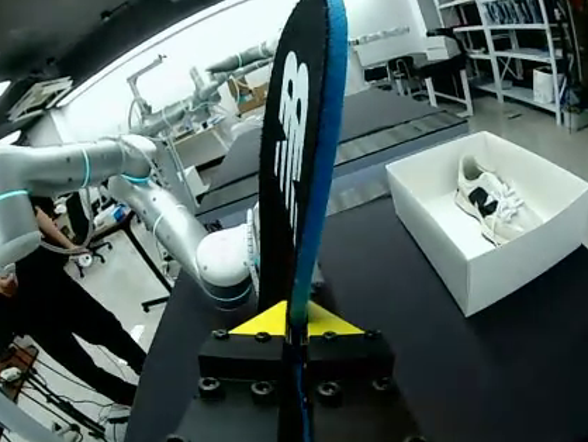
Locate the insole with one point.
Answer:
[298,171]

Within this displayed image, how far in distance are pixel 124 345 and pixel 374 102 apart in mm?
2159

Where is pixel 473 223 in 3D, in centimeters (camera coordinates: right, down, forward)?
(40.7, 1.3, 58.5)

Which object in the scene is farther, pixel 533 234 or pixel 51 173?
pixel 51 173

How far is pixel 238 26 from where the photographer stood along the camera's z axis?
3.742 metres

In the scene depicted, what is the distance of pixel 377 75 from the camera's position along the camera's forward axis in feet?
10.906

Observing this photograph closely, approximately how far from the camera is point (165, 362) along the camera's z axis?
1.896ft

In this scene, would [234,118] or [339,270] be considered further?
[234,118]

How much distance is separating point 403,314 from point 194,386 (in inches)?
16.57

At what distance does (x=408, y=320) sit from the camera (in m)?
0.473

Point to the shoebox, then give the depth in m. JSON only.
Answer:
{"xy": [504, 270], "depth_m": 0.368}

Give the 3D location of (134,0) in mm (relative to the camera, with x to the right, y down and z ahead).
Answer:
(-2617, -3451, 3235)

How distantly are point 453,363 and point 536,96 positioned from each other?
3.449 metres

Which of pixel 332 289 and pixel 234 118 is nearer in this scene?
pixel 332 289

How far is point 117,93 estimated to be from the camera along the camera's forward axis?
4150 millimetres

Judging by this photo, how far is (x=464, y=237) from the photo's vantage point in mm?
567

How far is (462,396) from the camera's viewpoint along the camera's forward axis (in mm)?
316

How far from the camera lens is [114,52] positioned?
12.071ft

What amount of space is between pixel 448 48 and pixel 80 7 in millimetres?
4900
